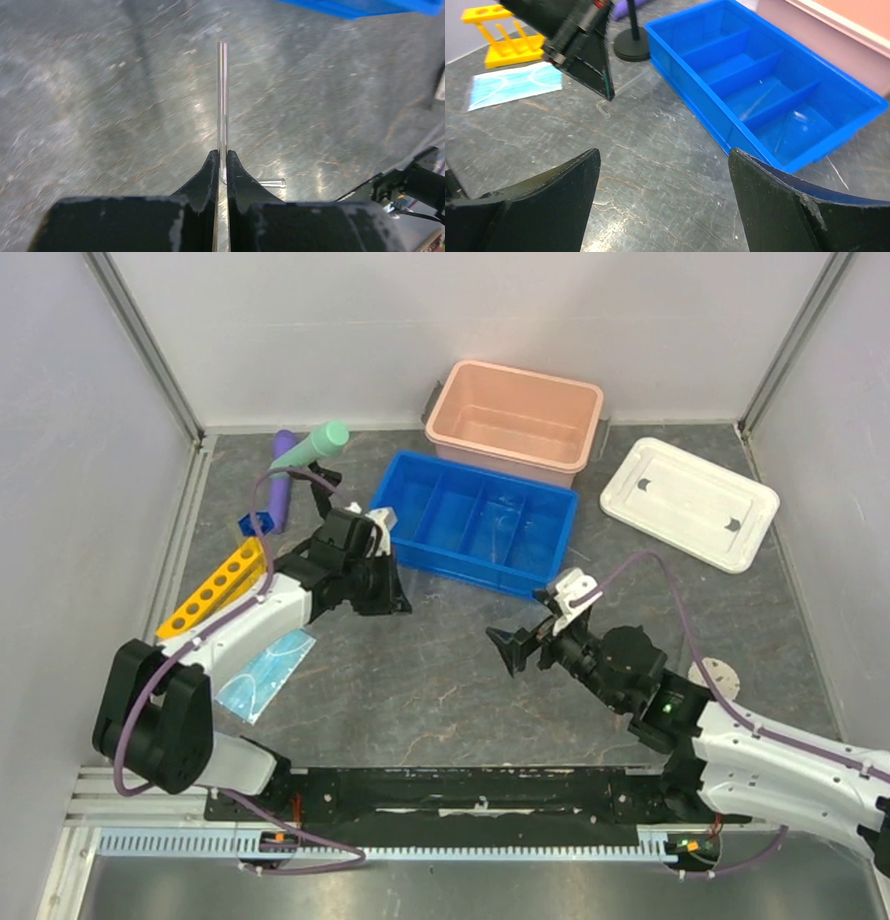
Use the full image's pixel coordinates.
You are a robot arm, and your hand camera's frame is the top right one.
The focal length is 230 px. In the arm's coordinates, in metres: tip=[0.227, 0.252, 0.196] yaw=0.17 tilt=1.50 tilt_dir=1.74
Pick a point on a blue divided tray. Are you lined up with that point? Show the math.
Blue divided tray: pixel (702, 105)
Spot straight below the gripper: (670, 220)
Error right in the picture ≈ 0.055 m
Error up in the picture ≈ 0.164 m
Picture right, in the arm's axes = (cos(yaw), sin(yaw)) = (cos(0.17), sin(0.17)) = (0.986, 0.169)
Picture up, in the arm's axes = (-sin(yaw), cos(yaw)) = (-0.169, 0.986)
Move = error right * picture right + error up * picture up = 0.055 * (0.986, 0.169) + 0.164 * (-0.169, 0.986) = (0.027, 0.171) m
Target = tip + move = (0.227, 0.252) + (0.027, 0.171) = (0.254, 0.423) m
Length of the move = sqrt(0.027^2 + 0.171^2) = 0.173 m
Lined up (within 0.02 m)? 0.173 >= 0.02, so no
